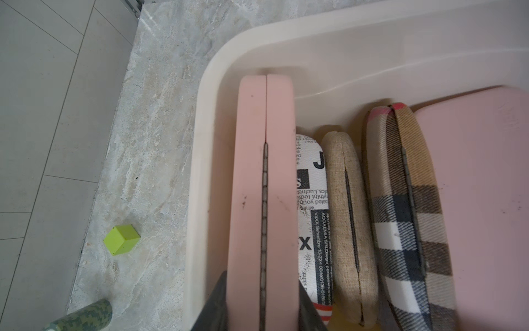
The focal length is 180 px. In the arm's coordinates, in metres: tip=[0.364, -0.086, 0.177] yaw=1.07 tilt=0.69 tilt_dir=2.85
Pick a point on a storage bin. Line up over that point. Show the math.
Storage bin: pixel (199, 149)
Going straight down, the gripper lands at: (257, 278)
Gap right in the image ≈ -0.031 m
Gap up in the image ≈ 0.064 m
Image right, in the arm's axes = (cos(yaw), sin(yaw)) = (cos(1.07), sin(1.07)) = (0.480, 0.877)
Image up, in the arm's axes = (-sin(yaw), cos(yaw)) = (-0.877, 0.480)
Move = gap right * image right + gap up * image up = -0.031 * (0.480, 0.877) + 0.064 * (-0.877, 0.480) = (-0.071, 0.004) m
Goal = tip + move = (0.364, -0.086) + (-0.071, 0.004) = (0.293, -0.082) m
Distance to move = sqrt((-0.071)^2 + 0.004^2) = 0.071 m
Lined up before moving (within 0.02 m)? 0.071 >= 0.02, so no
